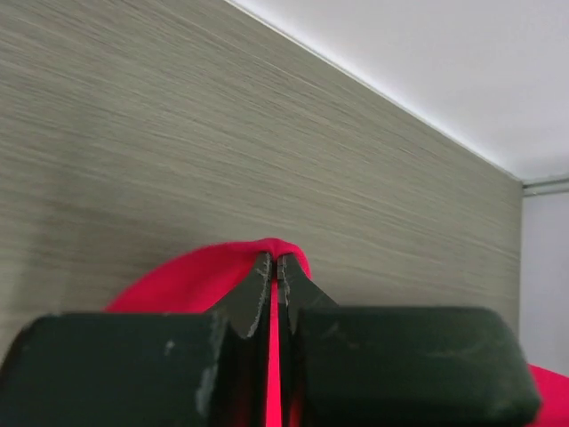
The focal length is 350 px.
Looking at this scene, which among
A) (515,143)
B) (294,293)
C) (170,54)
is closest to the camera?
(294,293)

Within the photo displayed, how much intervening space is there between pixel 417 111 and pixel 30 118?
45.9 cm

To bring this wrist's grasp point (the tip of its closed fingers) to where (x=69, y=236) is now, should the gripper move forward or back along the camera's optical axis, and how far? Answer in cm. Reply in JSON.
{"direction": "forward", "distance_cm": 11.0}

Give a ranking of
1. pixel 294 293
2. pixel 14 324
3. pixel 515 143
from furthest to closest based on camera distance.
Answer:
pixel 515 143 > pixel 14 324 > pixel 294 293

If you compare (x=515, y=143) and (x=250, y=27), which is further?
(x=515, y=143)

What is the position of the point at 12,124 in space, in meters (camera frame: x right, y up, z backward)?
(-0.195, 0.066, -0.247)

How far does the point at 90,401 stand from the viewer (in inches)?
1.14

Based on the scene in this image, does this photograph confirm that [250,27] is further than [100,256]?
Yes

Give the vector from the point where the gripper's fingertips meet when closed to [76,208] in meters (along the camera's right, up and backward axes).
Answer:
(-0.155, 0.023, -0.115)

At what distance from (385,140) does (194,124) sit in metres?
0.260

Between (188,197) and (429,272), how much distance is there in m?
0.352

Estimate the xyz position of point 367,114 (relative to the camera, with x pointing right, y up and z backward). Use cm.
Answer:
(10.7, 13.1, -45.1)

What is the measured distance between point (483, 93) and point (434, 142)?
95 millimetres

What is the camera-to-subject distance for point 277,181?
365mm

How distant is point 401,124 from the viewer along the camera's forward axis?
48.7 cm

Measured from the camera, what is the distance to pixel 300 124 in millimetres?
389

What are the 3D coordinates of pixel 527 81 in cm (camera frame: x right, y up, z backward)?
(29.2, 16.1, -41.5)

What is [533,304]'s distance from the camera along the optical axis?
644 millimetres

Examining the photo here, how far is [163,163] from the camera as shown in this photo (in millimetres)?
303

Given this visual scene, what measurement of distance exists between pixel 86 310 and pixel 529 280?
73.7cm

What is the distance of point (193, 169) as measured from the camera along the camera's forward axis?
31.7 centimetres

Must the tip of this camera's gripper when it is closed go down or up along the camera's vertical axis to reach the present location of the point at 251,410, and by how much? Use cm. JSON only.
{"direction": "down", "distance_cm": 1.6}

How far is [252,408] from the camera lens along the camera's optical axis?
0.062 m

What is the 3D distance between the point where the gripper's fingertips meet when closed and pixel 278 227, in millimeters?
211

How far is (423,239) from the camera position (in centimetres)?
48.7

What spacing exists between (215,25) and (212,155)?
0.133 meters

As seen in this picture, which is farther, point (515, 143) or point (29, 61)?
point (515, 143)
